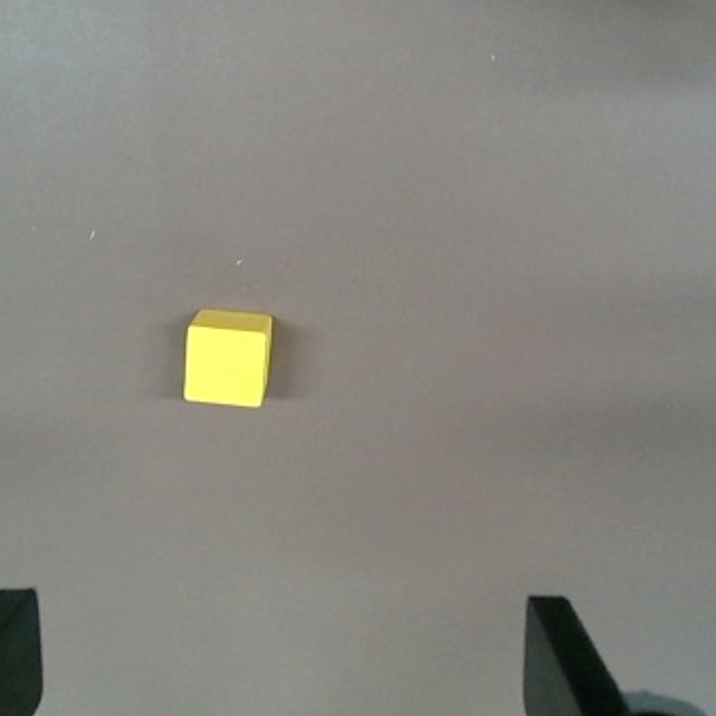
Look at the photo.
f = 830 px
The block is approximately 5.4 centimeters in width.
